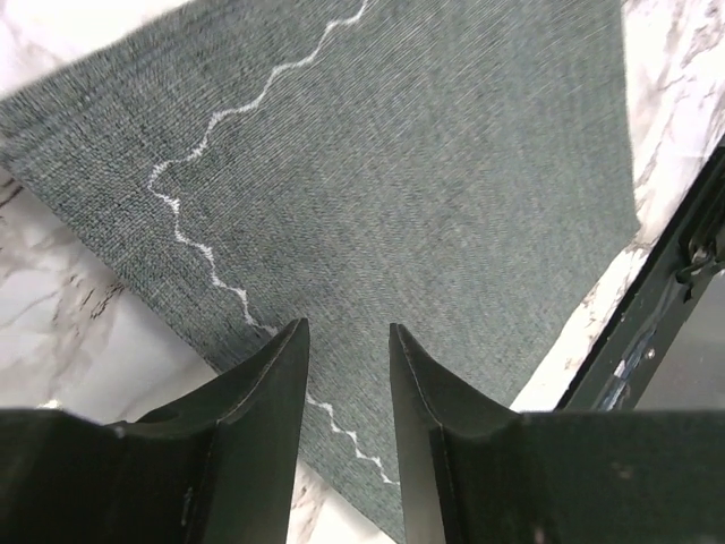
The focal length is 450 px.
is the grey cloth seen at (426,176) more right than the gripper fingers
yes
What forward advance puts the fingertips level with the grey cloth?
7.3 cm
